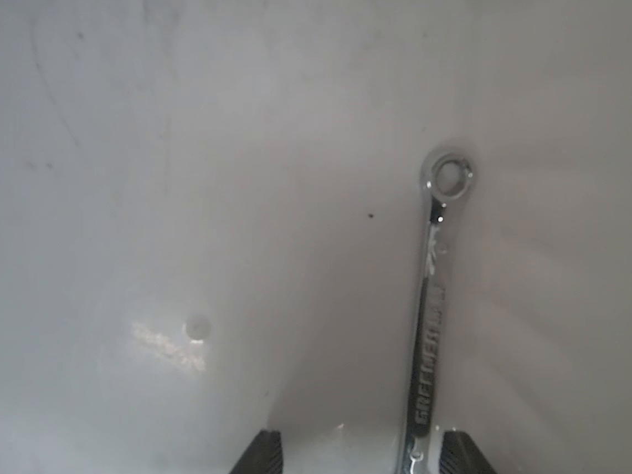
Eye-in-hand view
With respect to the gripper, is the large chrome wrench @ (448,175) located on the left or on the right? right
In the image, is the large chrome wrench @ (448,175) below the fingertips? no
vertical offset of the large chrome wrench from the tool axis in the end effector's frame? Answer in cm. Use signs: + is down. -6
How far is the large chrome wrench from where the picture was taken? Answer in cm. 9
